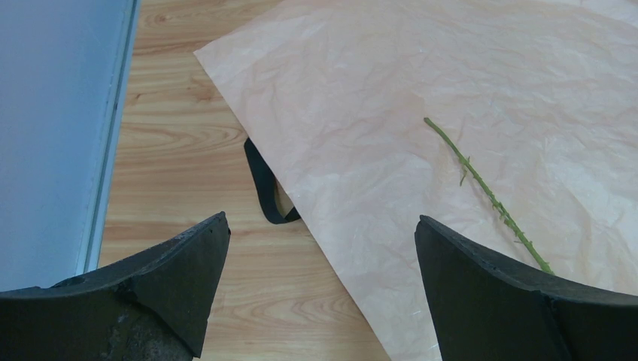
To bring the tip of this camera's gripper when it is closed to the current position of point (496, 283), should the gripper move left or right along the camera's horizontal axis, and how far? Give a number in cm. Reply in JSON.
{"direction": "right", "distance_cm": 4.4}

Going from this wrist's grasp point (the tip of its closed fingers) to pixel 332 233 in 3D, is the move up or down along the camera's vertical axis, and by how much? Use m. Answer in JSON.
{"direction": "down", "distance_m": 0.036}

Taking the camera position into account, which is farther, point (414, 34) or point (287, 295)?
point (414, 34)

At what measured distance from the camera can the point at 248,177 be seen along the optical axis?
1.246 feet

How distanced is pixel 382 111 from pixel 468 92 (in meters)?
0.11

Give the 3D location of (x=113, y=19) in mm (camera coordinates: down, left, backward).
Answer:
(-239, 308, -469)

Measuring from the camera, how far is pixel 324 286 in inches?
13.47

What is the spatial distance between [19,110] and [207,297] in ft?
1.20

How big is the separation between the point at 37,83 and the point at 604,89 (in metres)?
0.65

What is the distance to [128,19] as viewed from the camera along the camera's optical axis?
1.544 ft

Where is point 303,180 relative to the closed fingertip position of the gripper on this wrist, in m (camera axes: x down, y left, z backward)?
(-0.021, 0.021, -0.199)

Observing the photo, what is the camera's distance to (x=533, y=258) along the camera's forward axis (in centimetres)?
33.7

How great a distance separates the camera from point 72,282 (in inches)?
2.94

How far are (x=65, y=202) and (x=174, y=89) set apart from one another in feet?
0.61

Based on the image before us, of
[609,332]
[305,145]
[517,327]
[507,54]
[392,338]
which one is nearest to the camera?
[609,332]

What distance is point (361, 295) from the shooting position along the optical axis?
0.34 meters

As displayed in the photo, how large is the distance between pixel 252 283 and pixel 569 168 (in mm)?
371

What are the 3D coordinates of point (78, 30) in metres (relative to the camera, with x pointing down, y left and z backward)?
(-0.197, 0.316, -0.412)

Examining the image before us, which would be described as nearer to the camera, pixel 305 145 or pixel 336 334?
pixel 336 334

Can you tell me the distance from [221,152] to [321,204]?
0.463 feet

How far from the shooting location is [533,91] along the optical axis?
387 millimetres

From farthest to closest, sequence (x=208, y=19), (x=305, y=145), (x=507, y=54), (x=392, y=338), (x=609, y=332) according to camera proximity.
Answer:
(x=208, y=19) > (x=507, y=54) > (x=305, y=145) > (x=392, y=338) > (x=609, y=332)

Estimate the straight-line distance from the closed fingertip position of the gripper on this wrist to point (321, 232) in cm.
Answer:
20.4

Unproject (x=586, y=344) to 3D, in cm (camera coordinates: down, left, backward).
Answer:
(2.8, -4.5, -5.5)

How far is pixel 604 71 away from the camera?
15.30 inches

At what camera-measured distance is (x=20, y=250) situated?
1.075 ft

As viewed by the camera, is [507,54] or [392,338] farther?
[507,54]
